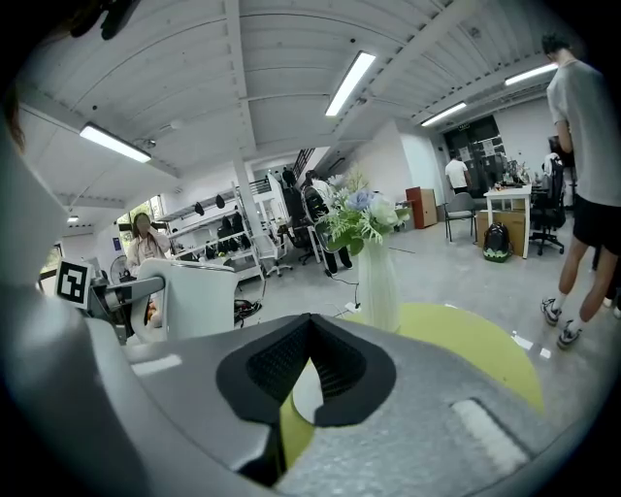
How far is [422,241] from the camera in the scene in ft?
7.520

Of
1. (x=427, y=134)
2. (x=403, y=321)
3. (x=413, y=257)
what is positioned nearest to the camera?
(x=403, y=321)

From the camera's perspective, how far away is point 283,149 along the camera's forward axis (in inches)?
116.97

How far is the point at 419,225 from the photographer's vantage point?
298.2cm

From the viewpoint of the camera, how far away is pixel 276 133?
101.86 inches

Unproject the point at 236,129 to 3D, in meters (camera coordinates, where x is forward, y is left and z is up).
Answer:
(2.061, 1.352, 2.073)

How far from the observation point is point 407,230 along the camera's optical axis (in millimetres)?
3112

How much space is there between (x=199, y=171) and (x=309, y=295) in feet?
11.471

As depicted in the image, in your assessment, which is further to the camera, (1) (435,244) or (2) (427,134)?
(2) (427,134)

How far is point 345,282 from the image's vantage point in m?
1.844

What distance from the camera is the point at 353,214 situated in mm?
212

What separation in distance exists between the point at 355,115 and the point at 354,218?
3322 millimetres

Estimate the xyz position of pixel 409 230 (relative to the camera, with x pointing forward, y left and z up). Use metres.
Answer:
(3.099, -2.337, 0.342)

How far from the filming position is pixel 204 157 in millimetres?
2484

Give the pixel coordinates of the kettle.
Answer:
(193, 290)

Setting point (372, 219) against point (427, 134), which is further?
point (427, 134)

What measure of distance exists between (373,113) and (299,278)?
3721 millimetres

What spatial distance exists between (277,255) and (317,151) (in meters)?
3.642
